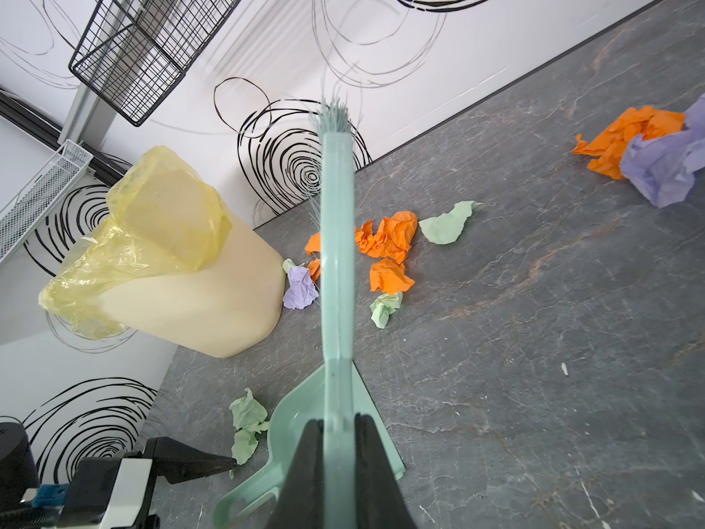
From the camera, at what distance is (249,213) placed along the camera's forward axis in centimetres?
80.9

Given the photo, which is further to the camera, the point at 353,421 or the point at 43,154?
the point at 43,154

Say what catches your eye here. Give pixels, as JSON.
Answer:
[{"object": "brush", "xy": [336, 229]}]

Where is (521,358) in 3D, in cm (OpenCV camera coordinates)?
(14.2, 7.4, 25.7)

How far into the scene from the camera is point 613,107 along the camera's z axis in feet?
1.07

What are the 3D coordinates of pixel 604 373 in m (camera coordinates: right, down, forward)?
(0.180, 0.073, 0.222)

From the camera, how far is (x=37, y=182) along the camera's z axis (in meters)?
0.60

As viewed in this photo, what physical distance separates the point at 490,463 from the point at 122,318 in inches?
18.16

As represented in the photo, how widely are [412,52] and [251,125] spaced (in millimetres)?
338

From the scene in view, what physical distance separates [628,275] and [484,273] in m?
0.11

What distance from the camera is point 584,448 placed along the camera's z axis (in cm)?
20.8

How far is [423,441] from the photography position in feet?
0.89

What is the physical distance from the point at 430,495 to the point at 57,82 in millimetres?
904

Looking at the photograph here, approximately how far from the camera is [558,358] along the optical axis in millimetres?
242

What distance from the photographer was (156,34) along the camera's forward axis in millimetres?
449

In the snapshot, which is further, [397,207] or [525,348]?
[397,207]

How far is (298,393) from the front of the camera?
0.36 meters

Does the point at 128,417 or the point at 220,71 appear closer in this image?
the point at 220,71
